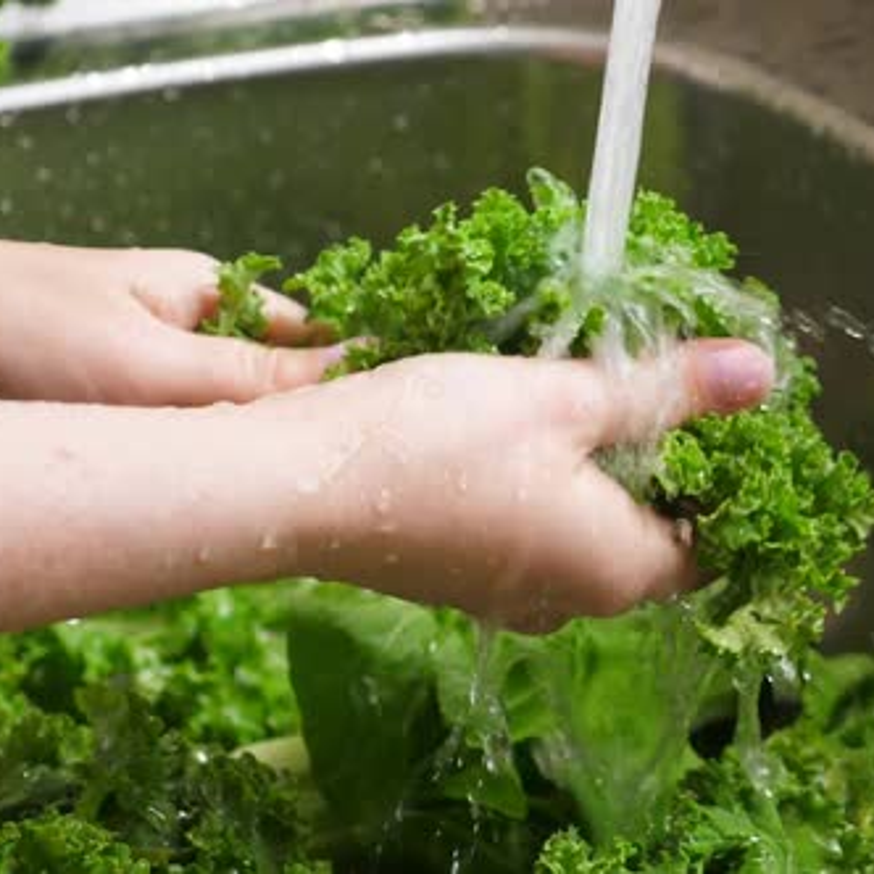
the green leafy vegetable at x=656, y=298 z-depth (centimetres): 96.9
